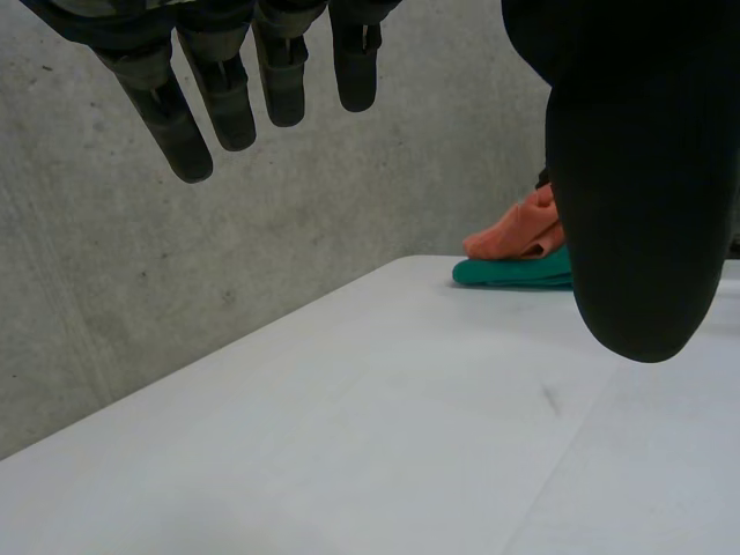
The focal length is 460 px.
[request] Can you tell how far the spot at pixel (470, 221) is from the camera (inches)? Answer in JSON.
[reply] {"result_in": 48.9}
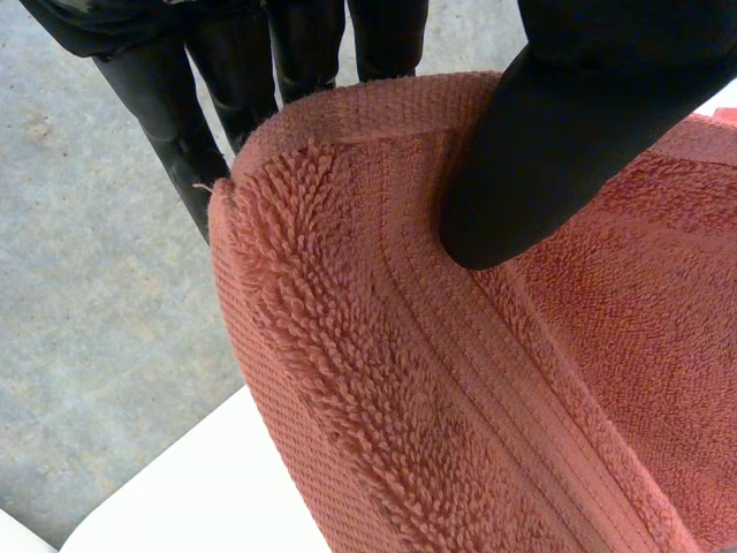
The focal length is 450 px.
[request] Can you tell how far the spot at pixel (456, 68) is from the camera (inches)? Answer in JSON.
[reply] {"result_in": 29.4}
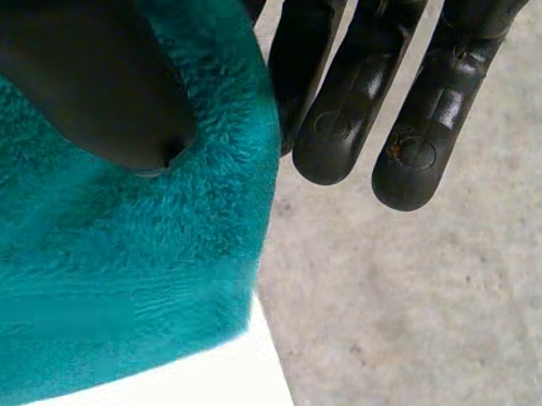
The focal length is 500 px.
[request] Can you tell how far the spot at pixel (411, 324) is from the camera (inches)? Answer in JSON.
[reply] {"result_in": 24.2}
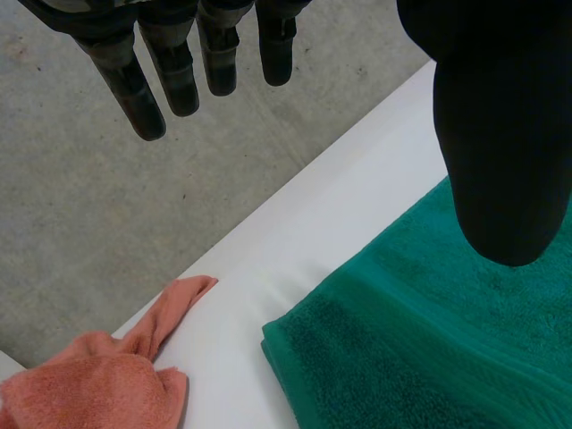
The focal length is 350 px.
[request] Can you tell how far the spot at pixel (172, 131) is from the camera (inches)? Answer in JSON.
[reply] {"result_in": 22.9}
